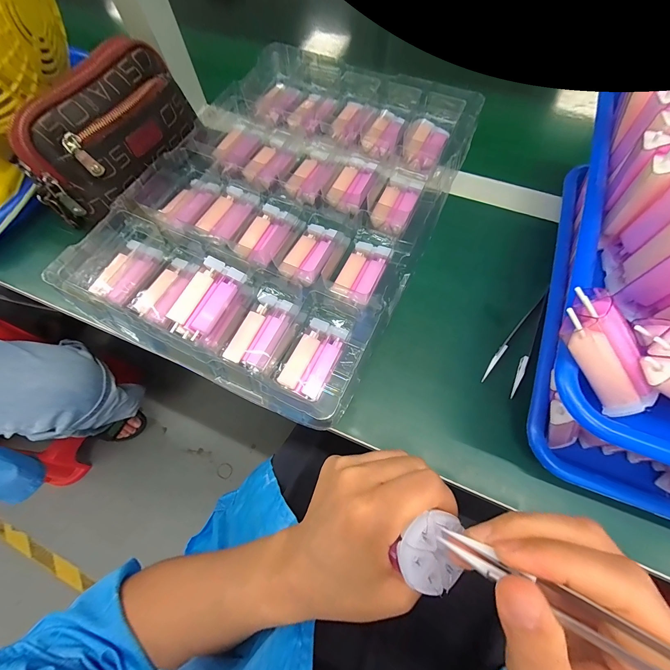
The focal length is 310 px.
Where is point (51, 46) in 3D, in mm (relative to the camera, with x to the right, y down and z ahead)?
(-286, -291, 316)

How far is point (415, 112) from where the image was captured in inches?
14.96

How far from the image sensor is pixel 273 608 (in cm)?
18.8

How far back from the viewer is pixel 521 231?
1.098 ft

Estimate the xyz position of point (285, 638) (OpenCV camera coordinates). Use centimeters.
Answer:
(-3.1, 19.1, 19.7)

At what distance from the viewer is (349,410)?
0.876 ft

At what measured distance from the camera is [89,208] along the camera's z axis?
33.0 cm

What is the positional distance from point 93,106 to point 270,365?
0.952 feet

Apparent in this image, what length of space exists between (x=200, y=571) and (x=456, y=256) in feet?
1.161

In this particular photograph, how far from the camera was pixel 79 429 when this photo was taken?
0.565 meters

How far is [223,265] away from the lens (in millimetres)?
285

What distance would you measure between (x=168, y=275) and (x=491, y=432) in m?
0.330

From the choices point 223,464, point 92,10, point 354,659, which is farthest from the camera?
point 223,464

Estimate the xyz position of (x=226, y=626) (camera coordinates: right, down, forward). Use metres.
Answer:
(-0.067, 0.180, 0.193)

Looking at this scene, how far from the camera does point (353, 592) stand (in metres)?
0.165

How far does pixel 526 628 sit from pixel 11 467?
801 mm

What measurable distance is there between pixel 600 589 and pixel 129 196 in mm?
429

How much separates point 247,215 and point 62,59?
261mm

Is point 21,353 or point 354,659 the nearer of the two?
point 354,659

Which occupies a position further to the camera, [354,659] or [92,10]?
[92,10]

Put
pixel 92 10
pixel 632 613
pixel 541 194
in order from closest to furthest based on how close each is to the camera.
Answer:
pixel 632 613 < pixel 541 194 < pixel 92 10

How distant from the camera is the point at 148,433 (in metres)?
1.019

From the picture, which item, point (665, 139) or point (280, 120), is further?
point (280, 120)
